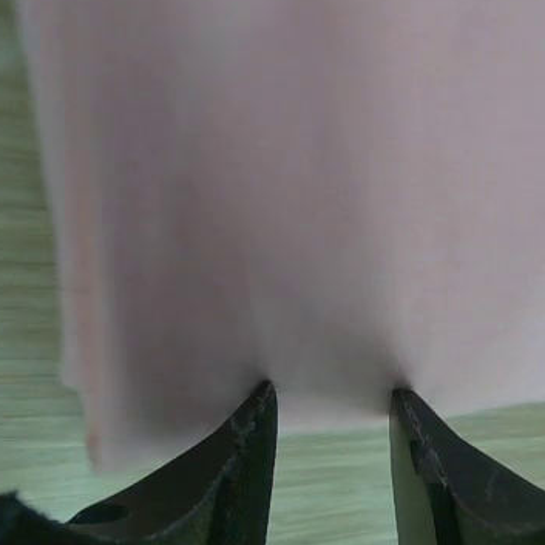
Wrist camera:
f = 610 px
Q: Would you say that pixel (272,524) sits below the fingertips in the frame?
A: yes
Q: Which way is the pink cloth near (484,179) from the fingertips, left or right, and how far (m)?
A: right: 0.036
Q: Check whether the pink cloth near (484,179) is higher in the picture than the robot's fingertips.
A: yes
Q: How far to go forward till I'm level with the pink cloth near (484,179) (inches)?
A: 1.5
